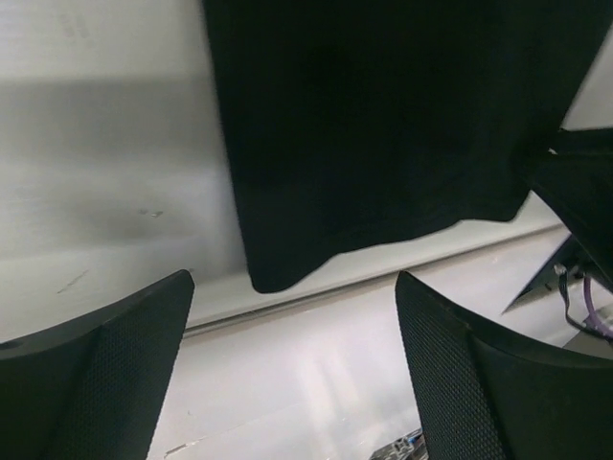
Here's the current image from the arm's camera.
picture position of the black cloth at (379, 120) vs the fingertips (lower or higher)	higher
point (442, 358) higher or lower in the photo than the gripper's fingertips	lower
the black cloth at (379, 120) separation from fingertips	0.075 meters
